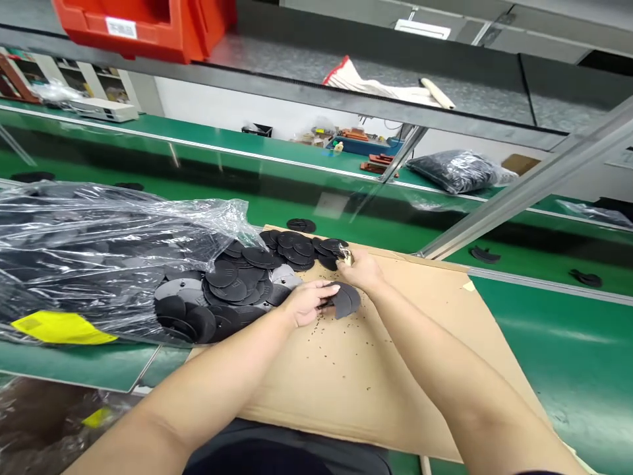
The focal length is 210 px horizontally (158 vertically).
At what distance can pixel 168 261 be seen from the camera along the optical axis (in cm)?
29.7

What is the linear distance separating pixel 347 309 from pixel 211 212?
31.2cm

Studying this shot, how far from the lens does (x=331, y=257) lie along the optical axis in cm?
52.0

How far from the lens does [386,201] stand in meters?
2.081

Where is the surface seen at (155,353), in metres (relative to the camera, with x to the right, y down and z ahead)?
(-0.237, 0.226, 0.276)

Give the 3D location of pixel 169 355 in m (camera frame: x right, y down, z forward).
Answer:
(-0.216, 0.230, 0.278)

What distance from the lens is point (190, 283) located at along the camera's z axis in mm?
319

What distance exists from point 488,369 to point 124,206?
1.819 feet

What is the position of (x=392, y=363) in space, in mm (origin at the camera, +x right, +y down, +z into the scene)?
(123, 277, 365)

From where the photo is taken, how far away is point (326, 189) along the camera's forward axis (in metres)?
1.695

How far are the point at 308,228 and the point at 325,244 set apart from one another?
0.102 meters

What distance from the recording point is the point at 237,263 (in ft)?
1.246

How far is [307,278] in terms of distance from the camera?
17.88 inches

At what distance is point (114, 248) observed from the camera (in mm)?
272

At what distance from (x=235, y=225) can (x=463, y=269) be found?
60.1 cm

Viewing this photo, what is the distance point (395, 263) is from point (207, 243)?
17.73 inches

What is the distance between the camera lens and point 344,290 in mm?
377
